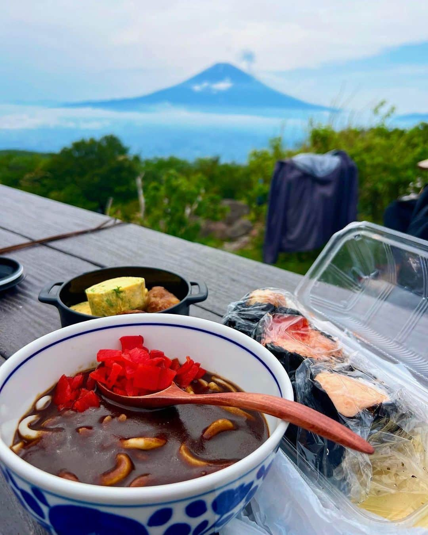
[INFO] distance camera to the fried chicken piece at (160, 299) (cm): 55.3
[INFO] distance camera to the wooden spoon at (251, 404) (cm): 39.0
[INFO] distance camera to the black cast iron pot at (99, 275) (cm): 58.0
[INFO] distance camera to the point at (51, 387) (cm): 43.2
